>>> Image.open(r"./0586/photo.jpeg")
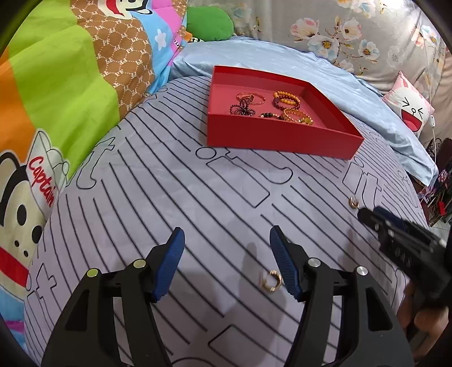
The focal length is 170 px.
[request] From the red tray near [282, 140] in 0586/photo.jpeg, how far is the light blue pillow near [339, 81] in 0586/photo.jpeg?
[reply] 66.2 cm
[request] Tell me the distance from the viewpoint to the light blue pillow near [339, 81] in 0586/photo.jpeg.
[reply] 54.2 cm
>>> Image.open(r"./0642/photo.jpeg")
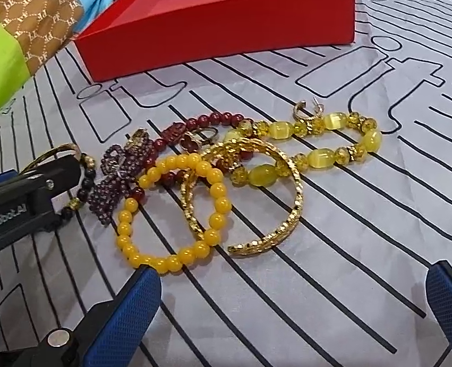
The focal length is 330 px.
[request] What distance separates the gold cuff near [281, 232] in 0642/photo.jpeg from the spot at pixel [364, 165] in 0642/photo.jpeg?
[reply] 6.0 cm
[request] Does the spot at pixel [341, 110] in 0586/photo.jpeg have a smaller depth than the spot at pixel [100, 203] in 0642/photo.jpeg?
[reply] no
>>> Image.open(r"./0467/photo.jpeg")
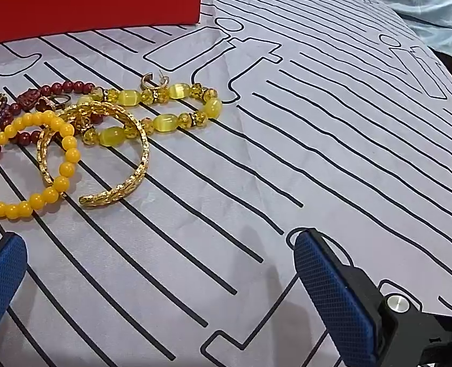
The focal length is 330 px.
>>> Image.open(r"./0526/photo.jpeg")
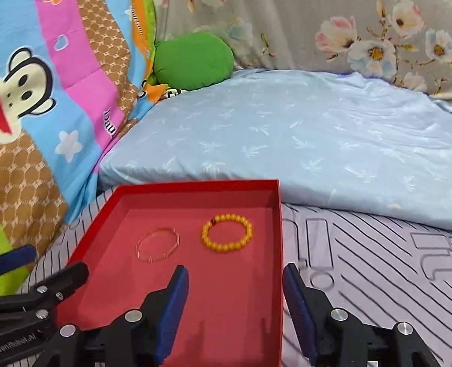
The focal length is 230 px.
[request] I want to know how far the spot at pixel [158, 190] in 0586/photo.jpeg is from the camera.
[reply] 17.1 cm
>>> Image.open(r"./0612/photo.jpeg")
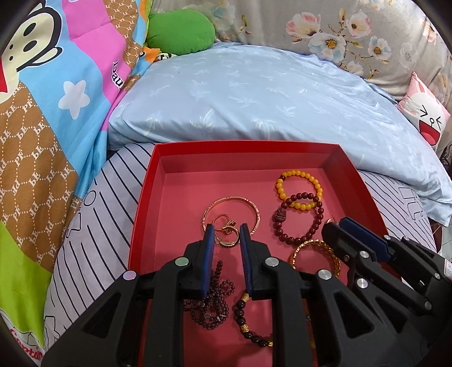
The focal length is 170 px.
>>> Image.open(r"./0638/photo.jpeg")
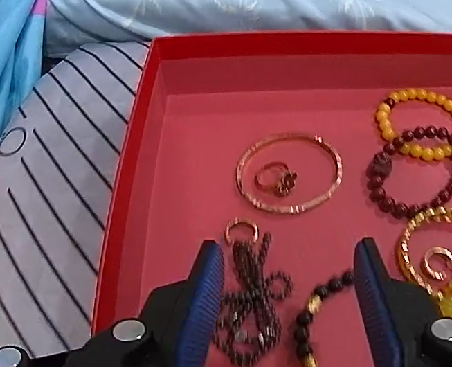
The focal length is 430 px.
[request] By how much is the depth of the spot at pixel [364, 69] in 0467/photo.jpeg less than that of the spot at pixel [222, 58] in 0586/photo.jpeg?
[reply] 15.8 cm
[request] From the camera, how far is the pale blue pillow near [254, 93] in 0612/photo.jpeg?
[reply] 30.4 cm
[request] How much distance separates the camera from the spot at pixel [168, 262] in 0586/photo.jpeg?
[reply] 8.2 cm
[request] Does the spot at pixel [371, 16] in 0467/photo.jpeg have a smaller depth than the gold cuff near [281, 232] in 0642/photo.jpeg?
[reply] no
